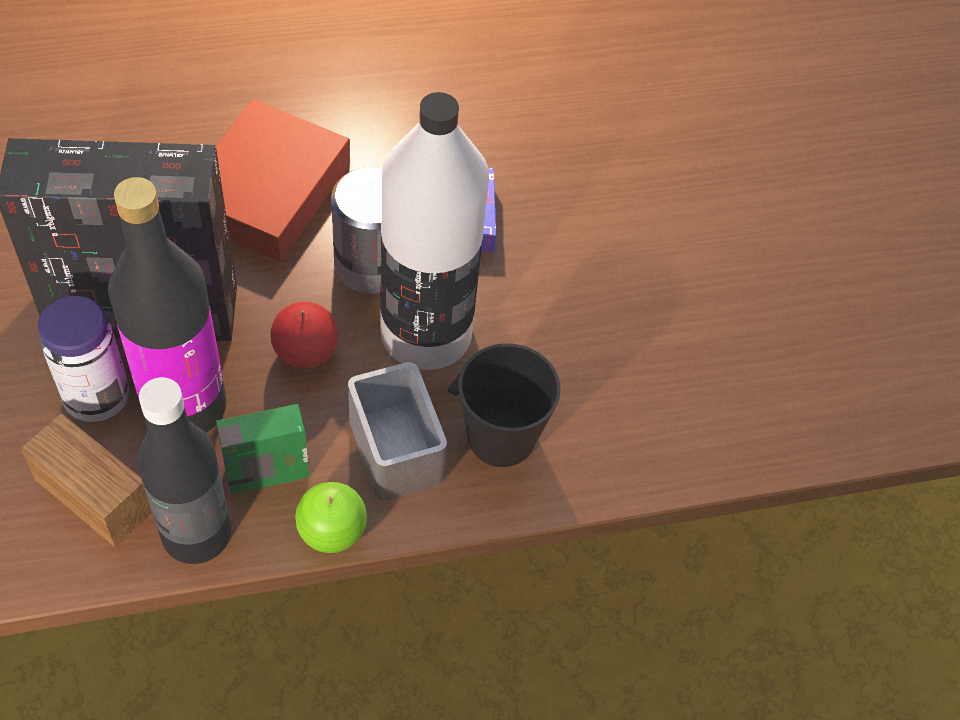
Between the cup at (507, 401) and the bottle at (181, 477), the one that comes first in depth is the bottle.
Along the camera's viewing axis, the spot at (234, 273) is 4 feet out.
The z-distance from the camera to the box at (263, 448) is 4 feet.
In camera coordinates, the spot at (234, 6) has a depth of 5 feet.
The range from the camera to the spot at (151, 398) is 3 feet.
